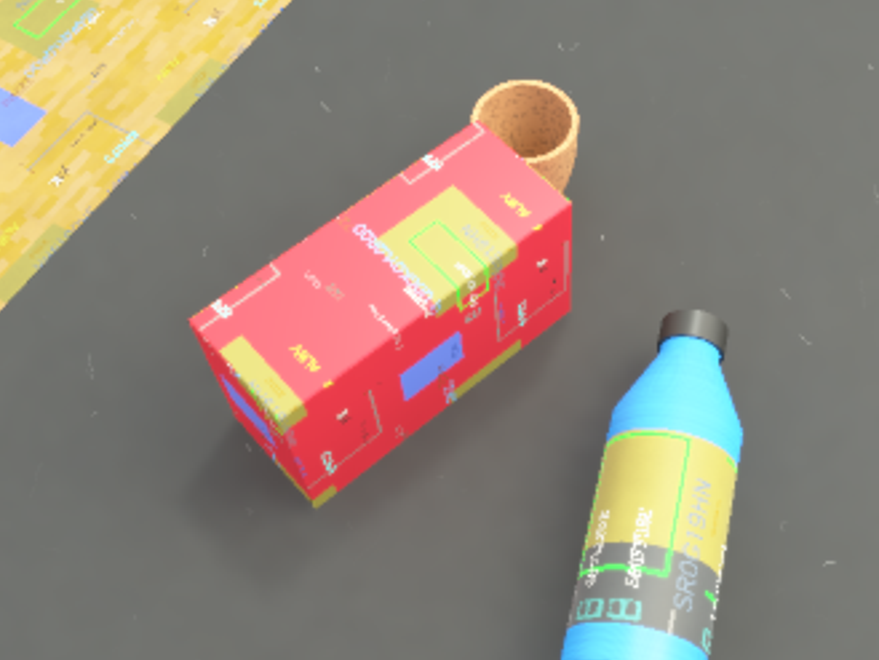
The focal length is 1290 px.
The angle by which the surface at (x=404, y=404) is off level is 90°.
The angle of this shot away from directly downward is 31°.
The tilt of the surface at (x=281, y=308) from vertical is 90°.
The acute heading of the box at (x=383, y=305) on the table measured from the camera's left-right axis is 40°.
